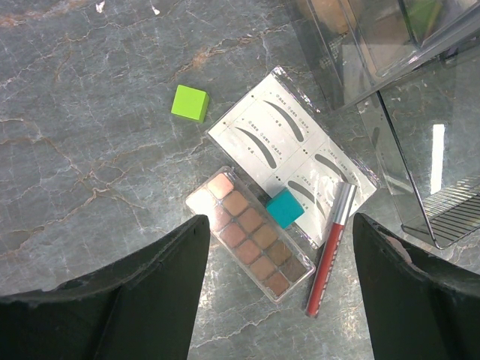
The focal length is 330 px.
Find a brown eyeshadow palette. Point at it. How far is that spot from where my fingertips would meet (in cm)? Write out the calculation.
Where the fingertips would meet: pixel (279, 221), depth ≈ 14.9 cm
Brown eyeshadow palette: pixel (262, 247), depth ≈ 30.4 cm
Ahead = object depth − fingertip depth = 30.4 − 14.9 = 15.5 cm
Right of the fingertips ≈ -1.9 cm
Down from the fingertips ≈ 4.4 cm
Straight-line distance = √(ahead² + right² + down²) = √(15.5² + (-1.9)² + 4.4²) = 16.2 cm
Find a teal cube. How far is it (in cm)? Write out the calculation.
Pixel: (284, 208)
Opposite edges: (274, 196), (294, 220)
Span in the image = √((294 − 274)² + (220 − 196)²) = 31 px
Actual span ≈ 2.7 cm
Depth = focal length × actual span / span in the image = 330 × 2.7 / 31 = 28.7 cm
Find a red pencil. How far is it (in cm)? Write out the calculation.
Pixel: (341, 206)
Opposite edges: (309, 315), (348, 184)
Span in the image = √((348 − 309)² + (315 − 184)²) = 137 px
Actual span ≈ 13.0 cm
Depth = focal length × actual span / span in the image = 330 × 13.0 / 137 = 31.3 cm
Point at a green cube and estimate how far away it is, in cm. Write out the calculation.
Pixel: (191, 97)
Opposite edges: (174, 99), (206, 108)
Span in the image = √((206 − 174)² + (108 − 99)²) = 33 px
Actual span ≈ 2.7 cm
Depth = focal length × actual span / span in the image = 330 × 2.7 / 33 = 27.0 cm
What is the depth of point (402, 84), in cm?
31.9
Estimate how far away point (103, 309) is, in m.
0.061
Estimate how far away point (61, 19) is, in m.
0.281
